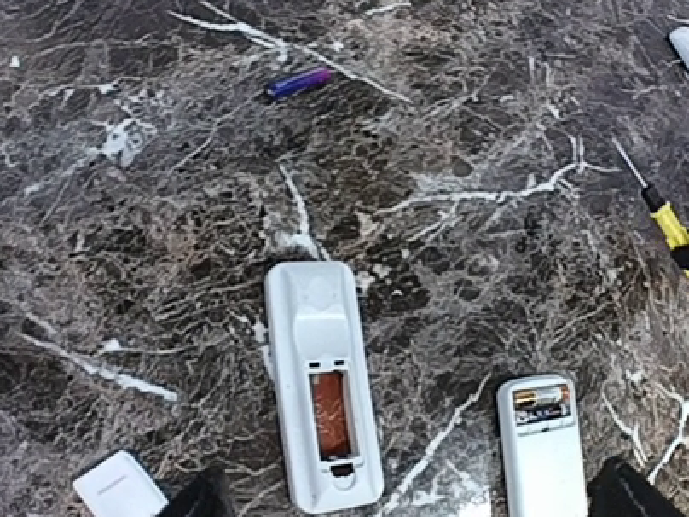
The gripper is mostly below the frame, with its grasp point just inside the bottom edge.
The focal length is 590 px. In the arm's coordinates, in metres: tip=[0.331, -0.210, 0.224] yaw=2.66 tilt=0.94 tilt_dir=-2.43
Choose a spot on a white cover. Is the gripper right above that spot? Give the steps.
White cover: at (121, 497)
Spot straight below the gripper: (224, 454)
Gap right in the image: about -0.051 m
Gap up in the image: about -0.027 m
Image right, in the arm's axes = (cos(yaw), sin(yaw)) = (cos(2.66), sin(2.66)) = (-0.886, 0.463)
Image up, in the arm's axes = (-sin(yaw), cos(yaw)) = (-0.463, -0.886)
Move = gap right * image right + gap up * image up = -0.051 * (-0.886, 0.463) + (-0.027) * (-0.463, -0.886) = (0.058, 0.000) m
Goal = tip + move = (0.331, -0.210) + (0.058, 0.000) = (0.389, -0.210) m
Distance to move = sqrt(0.058^2 + 0.000^2) = 0.058 m
Lined up (within 0.02 m)? 0.058 >= 0.02, so no
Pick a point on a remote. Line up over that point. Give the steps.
Remote: at (319, 336)
Spot straight below the gripper: (224, 454)
Gap right in the image: about 0.042 m
Gap up in the image: about 0.062 m
Image right, in the arm's axes = (cos(yaw), sin(yaw)) = (cos(2.66), sin(2.66)) = (-0.886, 0.463)
Image up, in the arm's axes = (-sin(yaw), cos(yaw)) = (-0.463, -0.886)
Move = gap right * image right + gap up * image up = 0.042 * (-0.886, 0.463) + 0.062 * (-0.463, -0.886) = (-0.066, -0.035) m
Goal = tip + move = (0.331, -0.210) + (-0.066, -0.035) = (0.265, -0.245) m
Distance to move = sqrt((-0.066)^2 + (-0.035)^2) = 0.075 m
Lined up before the move (within 0.02 m)? 0.075 >= 0.02, so no
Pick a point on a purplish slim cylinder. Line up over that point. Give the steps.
Purplish slim cylinder: at (301, 82)
Spot straight below the gripper: (224, 454)
Gap right in the image: about 0.026 m
Gap up in the image: about 0.219 m
Image right, in the arm's axes = (cos(yaw), sin(yaw)) = (cos(2.66), sin(2.66)) = (-0.886, 0.463)
Image up, in the arm's axes = (-sin(yaw), cos(yaw)) = (-0.463, -0.886)
Move = gap right * image right + gap up * image up = 0.026 * (-0.886, 0.463) + 0.219 * (-0.463, -0.886) = (-0.124, -0.182) m
Goal = tip + move = (0.331, -0.210) + (-0.124, -0.182) = (0.207, -0.392) m
Distance to move = sqrt((-0.124)^2 + (-0.182)^2) = 0.220 m
Lined up before the move (within 0.02 m)? 0.220 >= 0.02, so no
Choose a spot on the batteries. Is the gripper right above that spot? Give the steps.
Batteries: at (543, 413)
Spot straight below the gripper: (224, 454)
Gap right in the image: about 0.189 m
Gap up in the image: about 0.023 m
Image right, in the arm's axes = (cos(yaw), sin(yaw)) = (cos(2.66), sin(2.66)) = (-0.886, 0.463)
Image up, in the arm's axes = (-sin(yaw), cos(yaw)) = (-0.463, -0.886)
Move = gap right * image right + gap up * image up = 0.189 * (-0.886, 0.463) + 0.023 * (-0.463, -0.886) = (-0.178, 0.067) m
Goal = tip + move = (0.331, -0.210) + (-0.178, 0.067) = (0.153, -0.143) m
Distance to move = sqrt((-0.178)^2 + 0.067^2) = 0.190 m
Lined up (within 0.02 m)? 0.190 >= 0.02, so no
